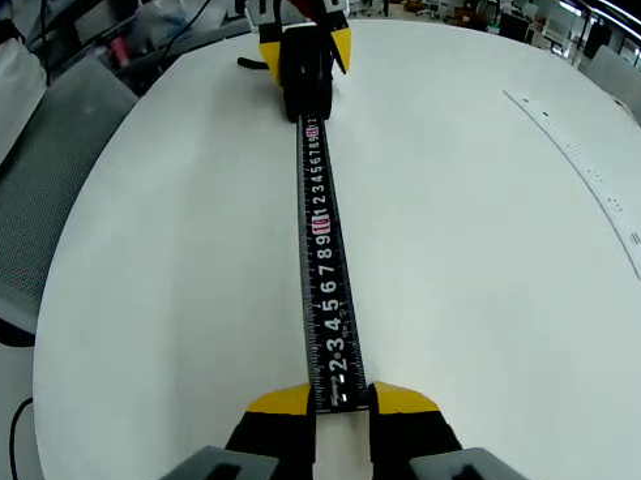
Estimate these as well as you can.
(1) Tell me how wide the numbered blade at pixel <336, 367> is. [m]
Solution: Approximately 0.023m.
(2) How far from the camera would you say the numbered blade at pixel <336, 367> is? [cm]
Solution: Looks like 11.8cm.
